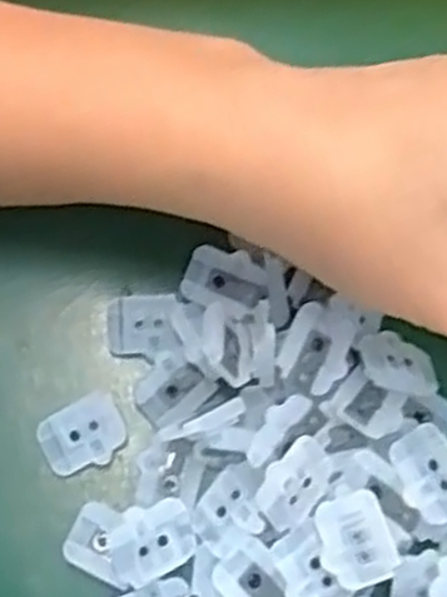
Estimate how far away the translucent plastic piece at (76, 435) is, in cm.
23.5
